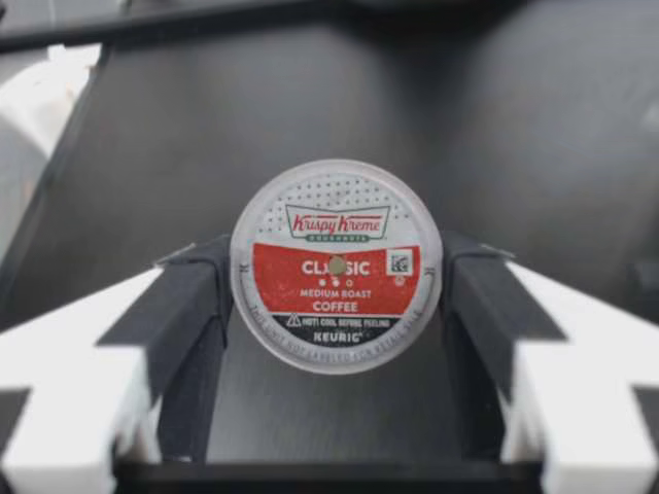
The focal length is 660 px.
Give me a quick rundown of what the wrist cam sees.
A single-serve Krispy Kreme coffee pod sits between two dark gripper fingertips, with its printed lid facing the camera. The fingers have blurry white parts further back, and the background is a dark, out-of-focus surface.

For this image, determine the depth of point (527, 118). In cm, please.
47.1cm

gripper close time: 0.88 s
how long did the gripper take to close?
0.88 s

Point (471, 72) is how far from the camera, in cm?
51.8cm

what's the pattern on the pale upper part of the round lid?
Small grey dots

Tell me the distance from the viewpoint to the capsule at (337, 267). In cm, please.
11.7cm

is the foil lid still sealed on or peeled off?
The lid is still on, though it has a small round mark near the middle that looks like a puncture.

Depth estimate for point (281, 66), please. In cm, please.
56.9cm

